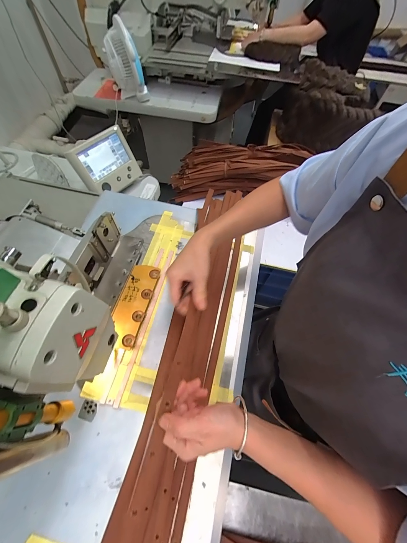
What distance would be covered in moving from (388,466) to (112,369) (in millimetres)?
407

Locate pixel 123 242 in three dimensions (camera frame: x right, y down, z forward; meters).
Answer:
(-0.185, -0.068, 0.508)

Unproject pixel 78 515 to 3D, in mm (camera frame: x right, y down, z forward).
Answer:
(-187, 366, 330)

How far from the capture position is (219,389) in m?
0.417

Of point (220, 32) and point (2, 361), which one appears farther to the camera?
point (220, 32)

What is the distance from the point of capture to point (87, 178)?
707 mm

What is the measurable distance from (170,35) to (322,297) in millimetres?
1662

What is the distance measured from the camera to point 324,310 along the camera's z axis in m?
0.250

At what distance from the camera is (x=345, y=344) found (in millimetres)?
218

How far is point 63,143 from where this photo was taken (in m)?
1.751

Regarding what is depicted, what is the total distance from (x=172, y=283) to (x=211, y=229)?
11.1cm

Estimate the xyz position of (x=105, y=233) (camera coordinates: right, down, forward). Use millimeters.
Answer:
(-205, -79, 462)

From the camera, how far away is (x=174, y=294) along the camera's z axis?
35.9 centimetres

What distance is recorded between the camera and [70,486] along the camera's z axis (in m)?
0.345

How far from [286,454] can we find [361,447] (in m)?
0.086

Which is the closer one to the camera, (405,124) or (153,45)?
(405,124)

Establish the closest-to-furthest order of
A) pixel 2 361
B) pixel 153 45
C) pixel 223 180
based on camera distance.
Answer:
pixel 2 361
pixel 223 180
pixel 153 45

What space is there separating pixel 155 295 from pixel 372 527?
43.7 cm

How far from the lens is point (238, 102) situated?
144.4cm

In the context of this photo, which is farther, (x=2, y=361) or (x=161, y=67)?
(x=161, y=67)

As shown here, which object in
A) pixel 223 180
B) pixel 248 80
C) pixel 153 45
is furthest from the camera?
pixel 248 80

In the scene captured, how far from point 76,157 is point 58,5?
1975 millimetres

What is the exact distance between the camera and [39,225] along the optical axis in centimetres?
44.7
